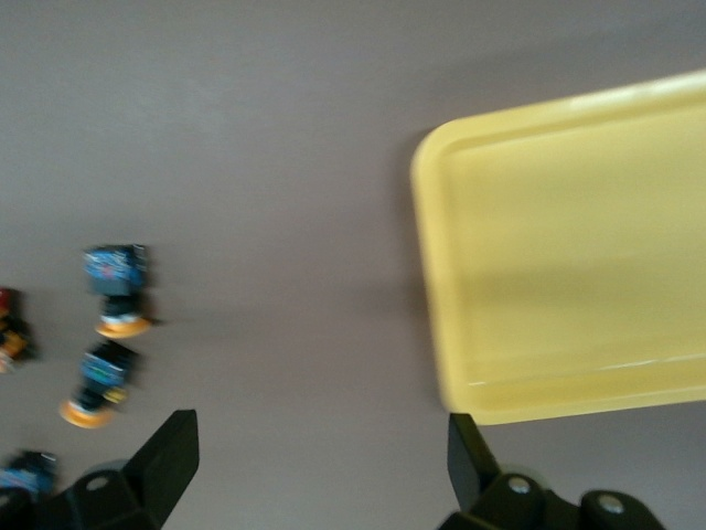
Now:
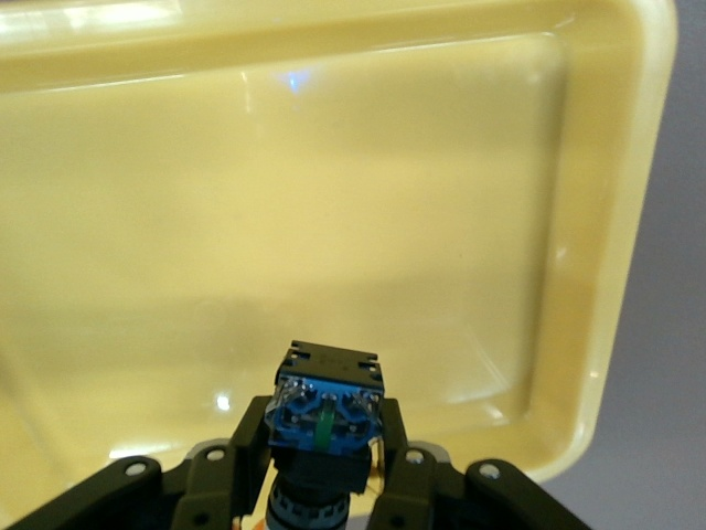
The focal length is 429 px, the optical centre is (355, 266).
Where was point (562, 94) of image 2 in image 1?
out of view
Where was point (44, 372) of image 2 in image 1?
[486, 294]
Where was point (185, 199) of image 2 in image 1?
[593, 185]
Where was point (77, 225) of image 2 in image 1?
[532, 202]
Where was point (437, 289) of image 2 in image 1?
out of view
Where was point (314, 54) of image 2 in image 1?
[682, 103]
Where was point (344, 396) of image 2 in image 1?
moved
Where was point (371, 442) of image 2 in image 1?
moved
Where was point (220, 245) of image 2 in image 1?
[606, 212]
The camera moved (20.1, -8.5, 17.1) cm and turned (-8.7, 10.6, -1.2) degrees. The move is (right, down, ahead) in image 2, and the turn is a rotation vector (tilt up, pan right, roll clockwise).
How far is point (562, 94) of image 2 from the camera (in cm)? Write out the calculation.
Same point in image 1: out of view, so can't triangulate
Estimated depth: about 18.1 cm
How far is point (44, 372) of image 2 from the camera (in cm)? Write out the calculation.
Same point in image 1: (486, 294)
Lens distortion: small
Without the rotation = (486, 294) rotated by (8.7, -10.6, 1.2) degrees = (403, 231)
Disparity in x = 403 - 44 = 359 px
Pixels from centre = 403 - 355 = 48 px
Depth = (focal length * move right - pixels from centre * move ahead) / disparity = (429 * 20.1 - 48 * 17.1) / 359 = (8622.9 - 820.8) / 359 = 7802.1 / 359 = 21.7 cm
